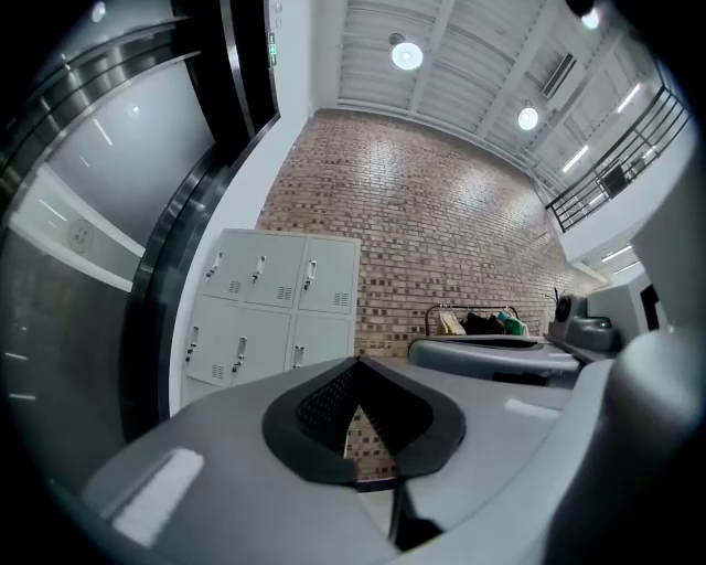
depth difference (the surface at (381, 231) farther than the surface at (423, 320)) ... 0.23 metres.
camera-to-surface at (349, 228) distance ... 1.49 metres.
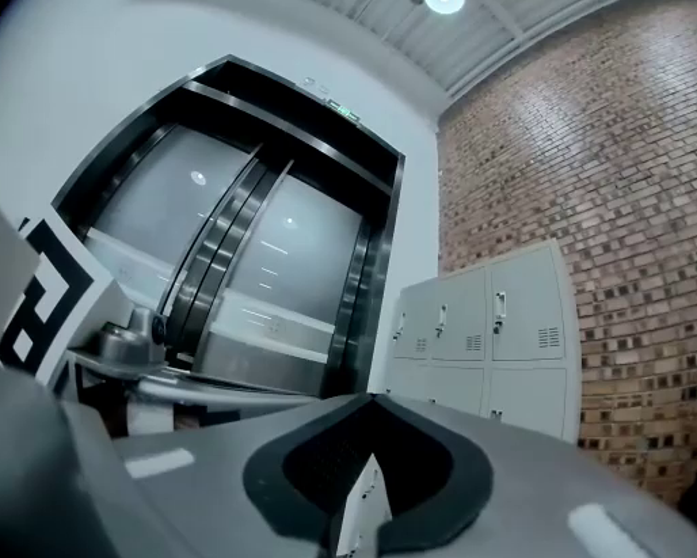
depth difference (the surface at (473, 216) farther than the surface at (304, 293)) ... 0.20 metres.
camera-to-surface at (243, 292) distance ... 1.11 metres.
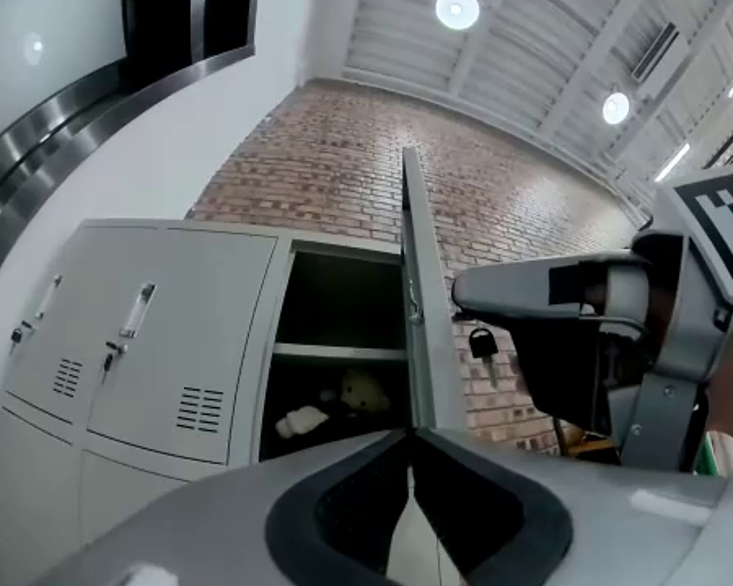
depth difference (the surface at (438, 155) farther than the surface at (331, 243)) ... 1.35 metres.
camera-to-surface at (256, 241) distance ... 0.50 metres.
